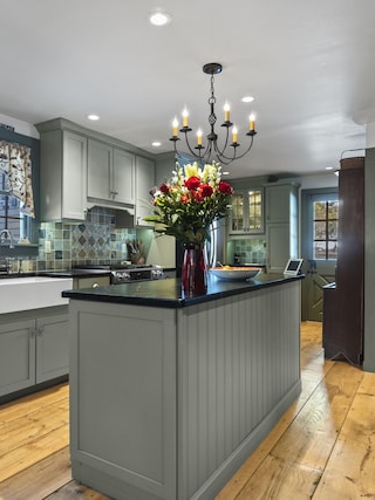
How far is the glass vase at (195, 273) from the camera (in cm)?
199.6
